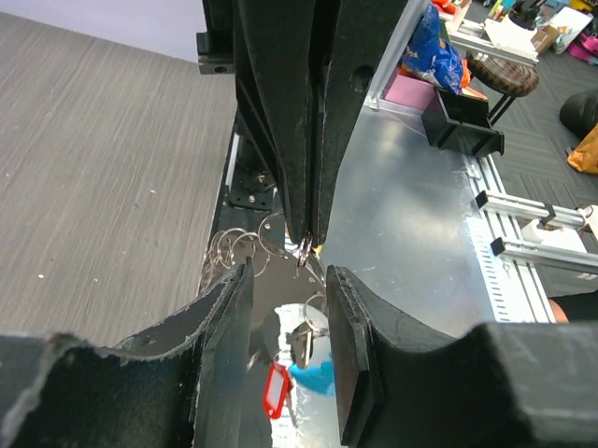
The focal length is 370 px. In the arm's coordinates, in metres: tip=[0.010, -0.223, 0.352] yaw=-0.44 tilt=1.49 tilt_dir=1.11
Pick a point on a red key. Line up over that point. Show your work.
Red key: at (277, 390)
Spot straight below the gripper: (219, 407)
Gap right in the picture ≈ 0.067 m
Gap up in the picture ≈ 0.020 m
Picture right, in the arm's axes = (cos(yaw), sin(yaw)) = (cos(-0.44), sin(-0.44)) = (0.905, -0.426)
Picture up, in the arm's axes = (-sin(yaw), cos(yaw)) = (0.426, 0.905)
Move = gap right * picture right + gap up * picture up = 0.067 * (0.905, -0.426) + 0.020 * (0.426, 0.905) = (0.069, -0.010) m
Goal = tip + move = (0.010, -0.223) + (0.069, -0.010) = (0.079, -0.233) m
Length of the move = sqrt(0.069^2 + (-0.010)^2) = 0.070 m
Lined up before the move (within 0.02 m)? 0.070 >= 0.02, so no
